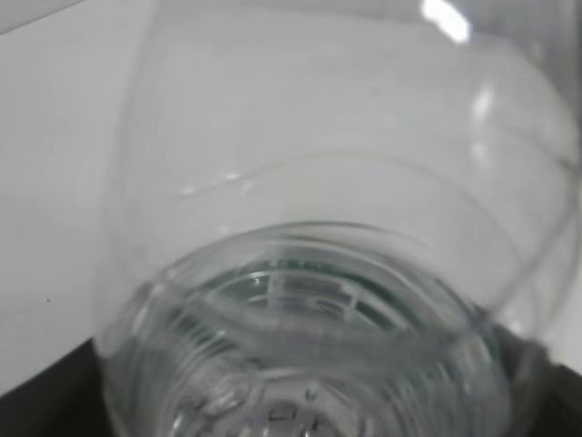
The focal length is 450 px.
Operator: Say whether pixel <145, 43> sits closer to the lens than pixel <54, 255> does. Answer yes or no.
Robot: no
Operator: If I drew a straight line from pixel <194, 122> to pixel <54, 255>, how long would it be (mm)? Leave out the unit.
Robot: 152
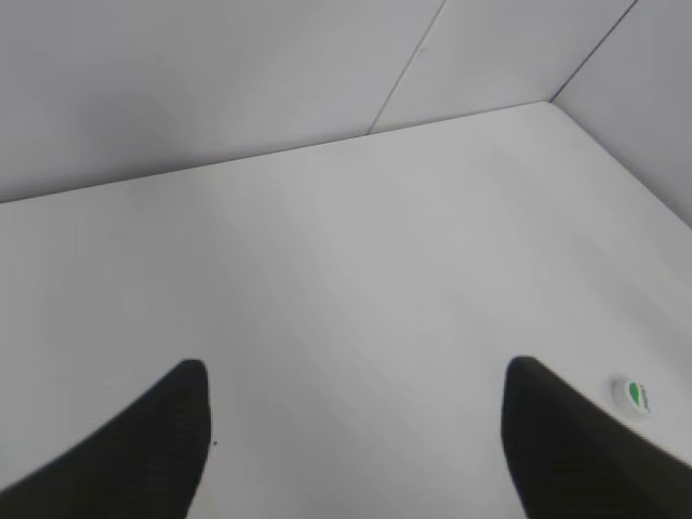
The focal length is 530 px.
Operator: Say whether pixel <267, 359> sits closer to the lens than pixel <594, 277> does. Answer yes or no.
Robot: yes
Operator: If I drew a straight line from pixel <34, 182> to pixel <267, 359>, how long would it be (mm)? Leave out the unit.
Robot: 178
